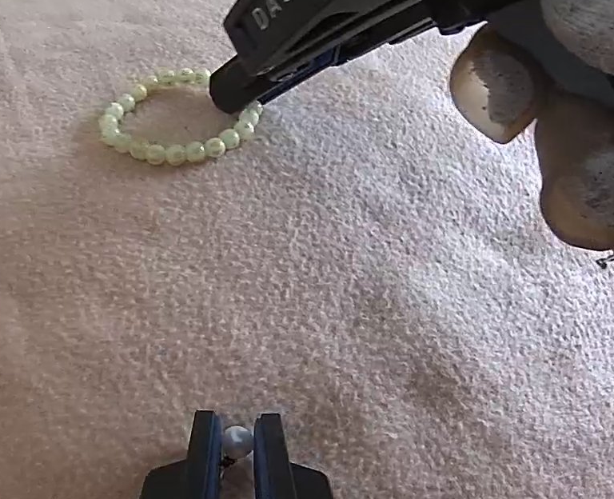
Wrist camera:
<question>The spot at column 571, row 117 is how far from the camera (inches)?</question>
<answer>3.9 inches.</answer>
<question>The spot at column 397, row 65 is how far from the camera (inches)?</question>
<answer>10.0 inches.</answer>
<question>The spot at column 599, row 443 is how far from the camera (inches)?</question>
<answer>5.7 inches.</answer>
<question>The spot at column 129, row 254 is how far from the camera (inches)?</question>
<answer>5.9 inches.</answer>
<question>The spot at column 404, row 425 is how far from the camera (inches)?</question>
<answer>5.3 inches.</answer>
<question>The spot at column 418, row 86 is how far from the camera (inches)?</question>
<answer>9.6 inches.</answer>
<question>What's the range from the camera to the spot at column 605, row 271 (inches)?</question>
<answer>7.7 inches.</answer>
